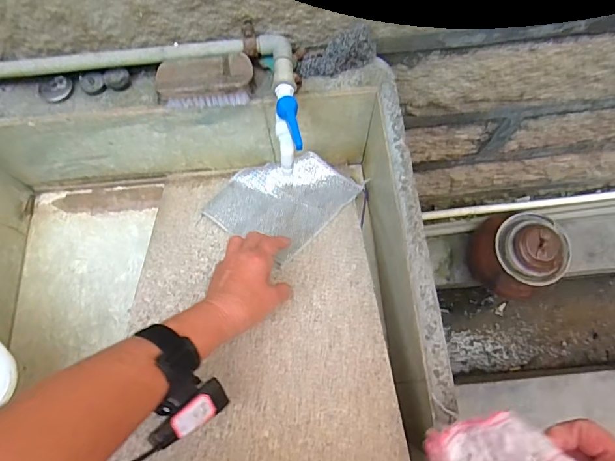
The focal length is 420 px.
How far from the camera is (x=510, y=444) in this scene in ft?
1.06

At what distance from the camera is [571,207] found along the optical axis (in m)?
1.34

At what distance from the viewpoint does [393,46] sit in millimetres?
617

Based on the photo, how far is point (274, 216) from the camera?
2.104ft

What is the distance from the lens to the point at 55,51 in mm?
564

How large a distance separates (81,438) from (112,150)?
498 millimetres

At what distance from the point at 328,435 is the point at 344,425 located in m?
0.02

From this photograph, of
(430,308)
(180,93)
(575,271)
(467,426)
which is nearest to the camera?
(467,426)

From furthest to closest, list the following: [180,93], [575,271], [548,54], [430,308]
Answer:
[575,271], [548,54], [180,93], [430,308]

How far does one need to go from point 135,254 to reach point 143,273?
13.8 cm

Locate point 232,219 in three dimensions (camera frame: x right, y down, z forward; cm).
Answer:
(-11.4, -1.6, 63.8)

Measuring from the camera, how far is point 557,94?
2.577ft

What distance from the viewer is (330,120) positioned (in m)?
0.64

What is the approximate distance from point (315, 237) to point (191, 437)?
11.78 inches

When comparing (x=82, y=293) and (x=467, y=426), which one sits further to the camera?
(x=82, y=293)

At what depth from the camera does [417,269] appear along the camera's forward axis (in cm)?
49.0

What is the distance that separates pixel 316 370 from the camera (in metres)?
0.47

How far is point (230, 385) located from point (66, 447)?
21.5 cm

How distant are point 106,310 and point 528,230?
987 mm

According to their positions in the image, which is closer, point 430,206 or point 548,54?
point 548,54

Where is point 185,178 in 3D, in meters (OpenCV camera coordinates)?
(-0.208, -0.089, 0.721)

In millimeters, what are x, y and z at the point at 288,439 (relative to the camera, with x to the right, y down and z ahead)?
(-19, 210, 421)

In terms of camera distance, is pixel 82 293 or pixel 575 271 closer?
pixel 82 293
